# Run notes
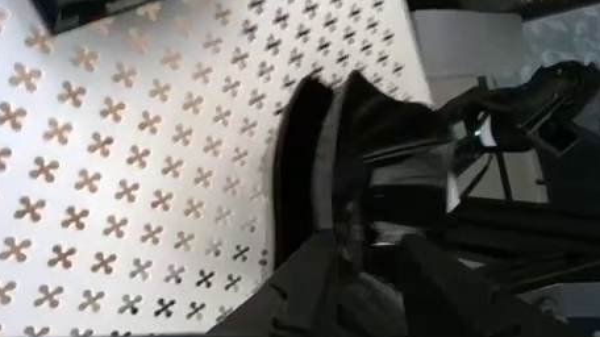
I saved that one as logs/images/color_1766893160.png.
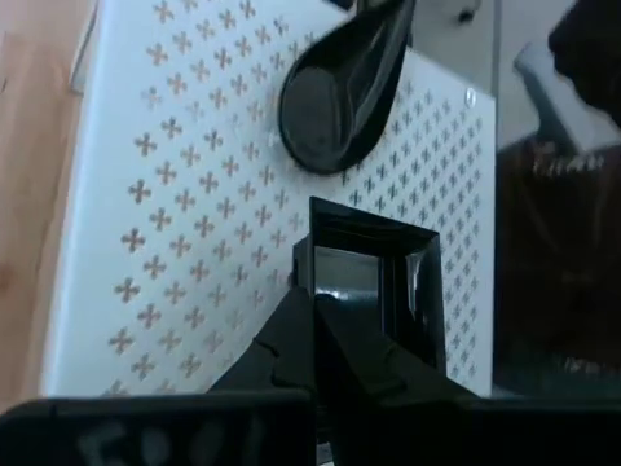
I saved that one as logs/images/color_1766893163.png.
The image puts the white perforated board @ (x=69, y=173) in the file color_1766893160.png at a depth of 0.13 m.
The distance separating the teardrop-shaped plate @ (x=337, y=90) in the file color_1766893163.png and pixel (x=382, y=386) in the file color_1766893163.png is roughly 0.13 m.
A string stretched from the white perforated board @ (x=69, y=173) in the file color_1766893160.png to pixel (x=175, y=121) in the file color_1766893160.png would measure 0.03 m.
